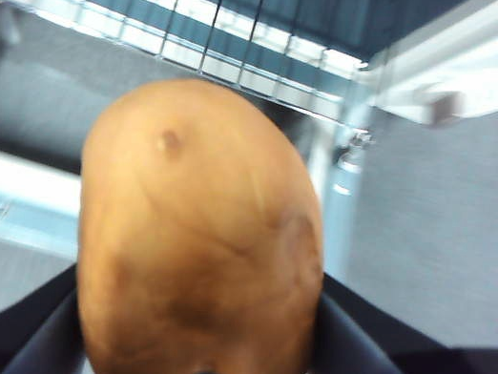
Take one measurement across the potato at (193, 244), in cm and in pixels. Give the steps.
Actual size: about 5.2 cm
Endpoints: (79, 244), (321, 244)
Apparent size = 321 - 79 = 242 px
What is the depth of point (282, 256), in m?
0.09
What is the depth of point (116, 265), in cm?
7.9
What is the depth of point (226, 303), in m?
0.08
